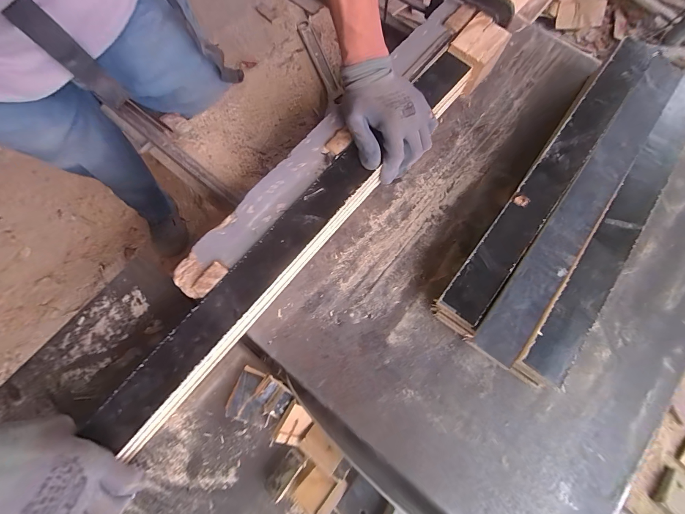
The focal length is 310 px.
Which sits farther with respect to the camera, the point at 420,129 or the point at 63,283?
the point at 63,283

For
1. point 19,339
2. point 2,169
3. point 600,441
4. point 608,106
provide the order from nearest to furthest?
point 600,441
point 608,106
point 19,339
point 2,169

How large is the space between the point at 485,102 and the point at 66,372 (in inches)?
28.54

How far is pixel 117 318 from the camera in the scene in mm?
412

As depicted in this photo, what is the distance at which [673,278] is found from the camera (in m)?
0.43

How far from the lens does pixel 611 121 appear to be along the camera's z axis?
1.400 feet

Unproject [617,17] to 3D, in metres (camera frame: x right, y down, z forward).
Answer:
(1.412, -1.230, 1.552)

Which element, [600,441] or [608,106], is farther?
[608,106]

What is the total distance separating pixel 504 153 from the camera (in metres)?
0.49

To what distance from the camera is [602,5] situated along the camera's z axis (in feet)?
4.84

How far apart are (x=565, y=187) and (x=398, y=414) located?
0.36 meters

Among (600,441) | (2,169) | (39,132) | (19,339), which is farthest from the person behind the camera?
(2,169)

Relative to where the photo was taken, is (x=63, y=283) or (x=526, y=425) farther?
(x=63, y=283)

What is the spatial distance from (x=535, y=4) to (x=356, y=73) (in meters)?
0.51

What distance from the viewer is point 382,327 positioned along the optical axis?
405mm

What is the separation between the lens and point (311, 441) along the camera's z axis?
0.35 meters

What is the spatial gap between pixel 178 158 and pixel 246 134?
0.13m

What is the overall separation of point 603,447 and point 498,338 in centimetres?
19.1

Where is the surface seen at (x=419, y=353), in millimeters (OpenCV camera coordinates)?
(100, 124, 396)

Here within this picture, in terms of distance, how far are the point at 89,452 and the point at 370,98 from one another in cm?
47.8

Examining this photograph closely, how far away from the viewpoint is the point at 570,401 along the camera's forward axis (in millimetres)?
378

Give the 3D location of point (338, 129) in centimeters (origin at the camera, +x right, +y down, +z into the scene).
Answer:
(-0.5, -17.5, 42.2)

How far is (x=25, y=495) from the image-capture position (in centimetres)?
26.3
